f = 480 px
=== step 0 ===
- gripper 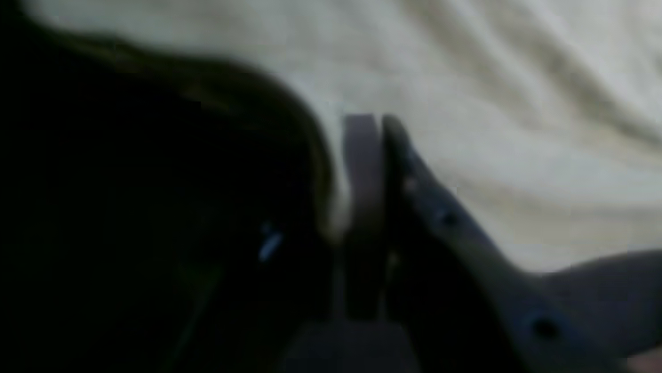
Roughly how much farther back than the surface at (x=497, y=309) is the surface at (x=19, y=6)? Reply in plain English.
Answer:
That's about 4.9 centimeters.
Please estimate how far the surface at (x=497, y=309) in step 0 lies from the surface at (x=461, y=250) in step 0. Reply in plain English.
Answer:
Roughly 1.3 centimeters in a straight line.
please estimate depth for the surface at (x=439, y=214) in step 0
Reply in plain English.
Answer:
8.3 centimeters.
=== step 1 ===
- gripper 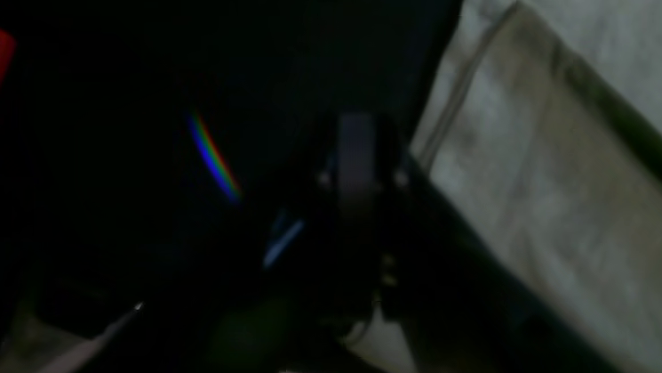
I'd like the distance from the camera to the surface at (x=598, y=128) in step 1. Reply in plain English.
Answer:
Somewhere near 19.7 centimeters.
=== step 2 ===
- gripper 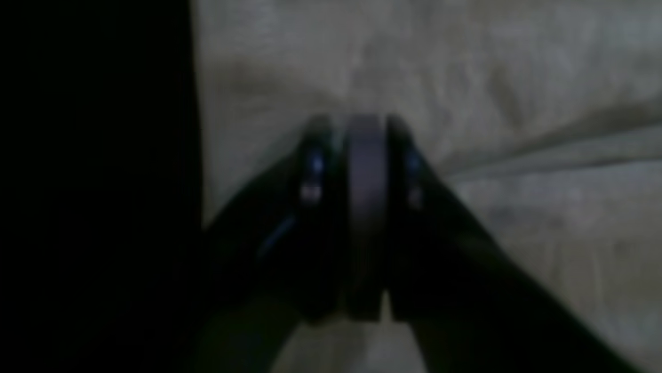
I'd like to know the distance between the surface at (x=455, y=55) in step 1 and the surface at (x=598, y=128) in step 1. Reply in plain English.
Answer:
That's roughly 6.8 centimeters.
